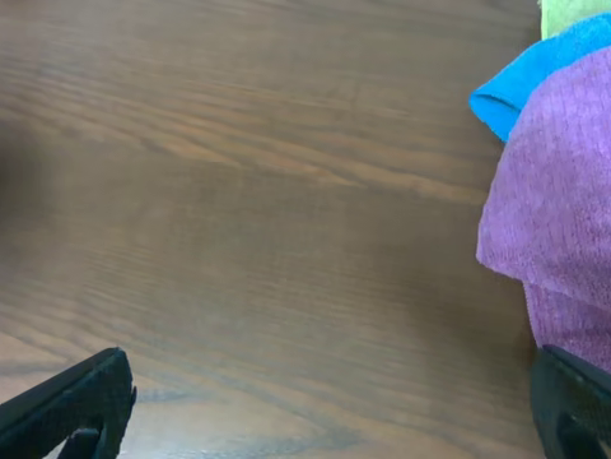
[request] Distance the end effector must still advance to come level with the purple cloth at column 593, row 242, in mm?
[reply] 164 mm
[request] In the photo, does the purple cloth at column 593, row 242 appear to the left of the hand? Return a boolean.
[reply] false
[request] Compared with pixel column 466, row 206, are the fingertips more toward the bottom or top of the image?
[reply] bottom
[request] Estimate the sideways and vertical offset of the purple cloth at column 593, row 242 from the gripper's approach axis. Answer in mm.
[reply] right 171 mm; down 47 mm
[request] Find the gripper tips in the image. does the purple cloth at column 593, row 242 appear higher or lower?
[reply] higher
